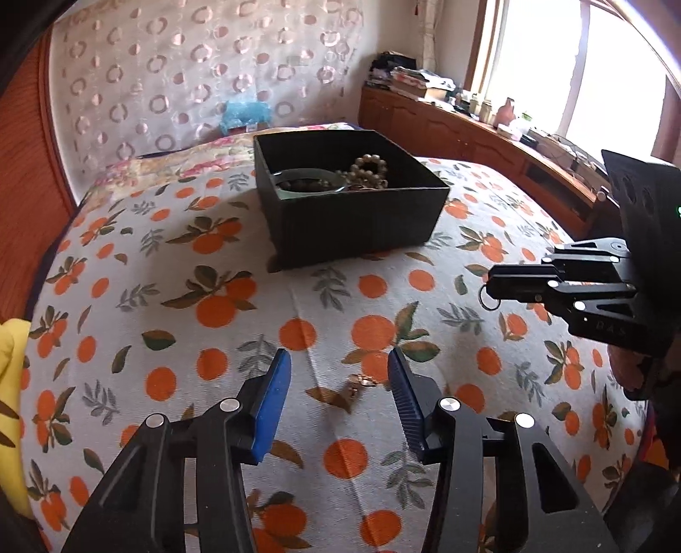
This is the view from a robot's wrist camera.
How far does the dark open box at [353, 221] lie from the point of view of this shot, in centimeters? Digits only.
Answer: 16.6
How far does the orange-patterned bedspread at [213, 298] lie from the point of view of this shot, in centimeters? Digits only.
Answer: 15.8
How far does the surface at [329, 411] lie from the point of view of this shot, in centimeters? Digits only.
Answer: 12.4
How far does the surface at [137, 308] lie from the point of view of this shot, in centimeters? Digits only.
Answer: 14.3
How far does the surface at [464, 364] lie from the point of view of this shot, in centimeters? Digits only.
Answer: 14.8
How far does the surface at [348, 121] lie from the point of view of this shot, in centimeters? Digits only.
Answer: 192.9
